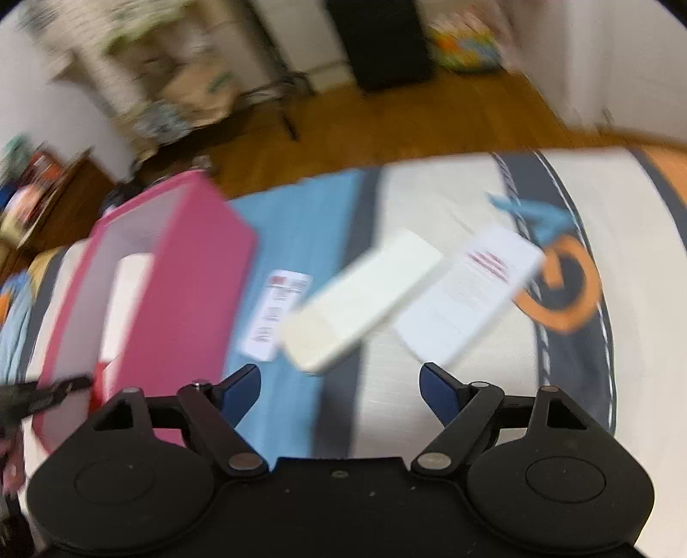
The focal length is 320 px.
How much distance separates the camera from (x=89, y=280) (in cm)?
32.3

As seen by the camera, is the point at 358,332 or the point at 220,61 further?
the point at 220,61

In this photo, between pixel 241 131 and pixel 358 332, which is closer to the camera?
pixel 358 332

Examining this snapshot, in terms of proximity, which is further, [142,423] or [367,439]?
[367,439]

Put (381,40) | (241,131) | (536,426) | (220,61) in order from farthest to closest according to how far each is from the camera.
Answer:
(241,131)
(220,61)
(381,40)
(536,426)

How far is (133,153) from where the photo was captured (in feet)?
4.630

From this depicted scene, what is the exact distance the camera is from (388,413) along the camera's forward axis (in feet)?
0.704

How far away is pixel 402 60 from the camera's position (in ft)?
3.431

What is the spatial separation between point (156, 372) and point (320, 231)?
207mm

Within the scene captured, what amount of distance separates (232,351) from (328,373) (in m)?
0.099

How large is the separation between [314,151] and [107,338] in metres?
1.046

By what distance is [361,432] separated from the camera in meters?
0.215

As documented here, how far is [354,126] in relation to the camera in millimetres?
1140

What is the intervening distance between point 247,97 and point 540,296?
1743 millimetres

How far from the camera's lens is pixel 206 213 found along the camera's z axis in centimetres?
26.5

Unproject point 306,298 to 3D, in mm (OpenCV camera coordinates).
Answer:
(-27, 0, 284)

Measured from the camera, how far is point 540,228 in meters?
0.229

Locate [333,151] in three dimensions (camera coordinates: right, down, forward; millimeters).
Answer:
(-12, -547, 1105)

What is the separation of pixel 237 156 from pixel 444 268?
1.373 meters

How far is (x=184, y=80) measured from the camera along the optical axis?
1.034 m

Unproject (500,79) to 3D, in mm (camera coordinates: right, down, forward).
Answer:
(722, -968, 1031)

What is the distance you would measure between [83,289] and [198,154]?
57.89 inches

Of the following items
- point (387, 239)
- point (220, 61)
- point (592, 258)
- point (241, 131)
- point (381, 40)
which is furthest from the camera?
point (241, 131)
